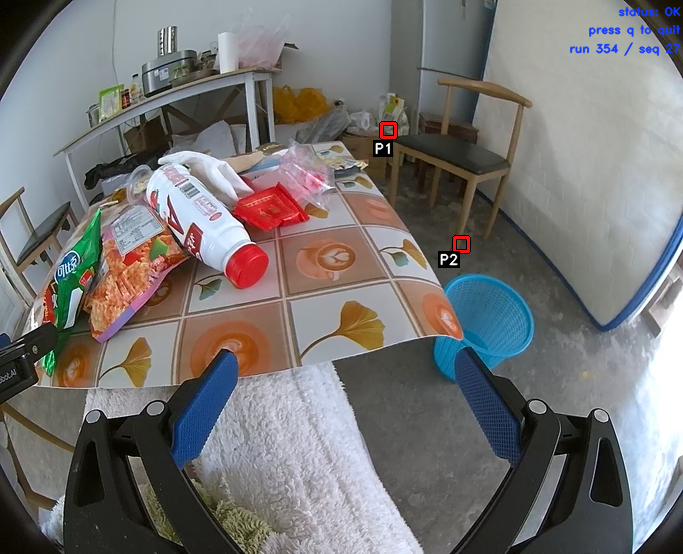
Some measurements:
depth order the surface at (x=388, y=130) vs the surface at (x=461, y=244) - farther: The surface at (x=388, y=130).
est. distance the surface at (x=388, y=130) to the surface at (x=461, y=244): 40.1 in.
